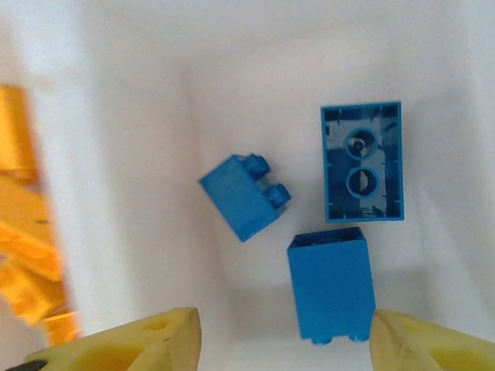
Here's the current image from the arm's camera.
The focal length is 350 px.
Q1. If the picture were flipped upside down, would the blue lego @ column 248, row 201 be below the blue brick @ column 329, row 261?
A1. yes

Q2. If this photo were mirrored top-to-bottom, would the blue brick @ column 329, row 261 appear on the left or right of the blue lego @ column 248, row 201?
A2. right

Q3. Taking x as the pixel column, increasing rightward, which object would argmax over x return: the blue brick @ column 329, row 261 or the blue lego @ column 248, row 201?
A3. the blue brick

